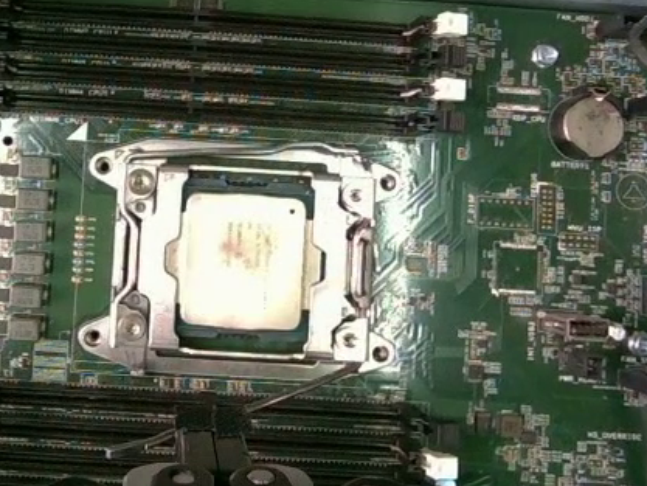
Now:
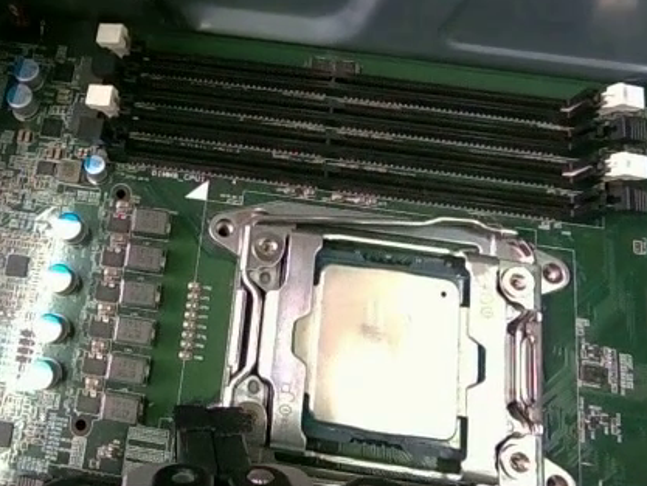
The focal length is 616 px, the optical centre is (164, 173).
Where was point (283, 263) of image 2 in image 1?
[154, 194]
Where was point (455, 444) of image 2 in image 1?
[300, 332]
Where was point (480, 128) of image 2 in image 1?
[330, 55]
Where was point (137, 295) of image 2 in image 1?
[28, 234]
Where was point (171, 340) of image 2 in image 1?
[64, 267]
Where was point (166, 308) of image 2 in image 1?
[58, 240]
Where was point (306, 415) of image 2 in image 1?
[178, 320]
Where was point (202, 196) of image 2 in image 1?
[82, 137]
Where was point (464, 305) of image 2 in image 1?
[310, 218]
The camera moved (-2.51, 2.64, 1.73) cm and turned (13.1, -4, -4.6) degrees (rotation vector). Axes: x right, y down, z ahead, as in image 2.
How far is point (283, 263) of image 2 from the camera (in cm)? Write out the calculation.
Match in image 1: (154, 194)
Lens distortion: small
Without the rotation = (154, 194) rotated by (-13.1, 4, 4.6) degrees = (190, 340)
Disparity in x = 190 - 283 = -93 px
Pixels from centre = 190 - 164 = 26 px
Depth = (focal length * move right - pixels from centre * move ahead) / disparity = (616 * (-2.51) - 26 * 1.73) / (-93) = (-1546.16 - 44.98) / (-93) = -1591.14 / (-93) = 17.1 cm
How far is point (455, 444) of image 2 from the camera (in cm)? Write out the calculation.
Match in image 1: (300, 332)
Lens distortion: small
Without the rotation = (300, 332) rotated by (-13.1, 4, 4.6) degrees = (341, 513)
Disparity in x = 341 - 455 = -114 px
Pixels from centre = 341 - 164 = 177 px
Depth = (focal length * move right - pixels from centre * move ahead) / disparity = (616 * (-2.51) - 177 * 1.73) / (-114) = (-1546.16 - 306.21) / (-114) = -1852.37 / (-114) = 16.2 cm
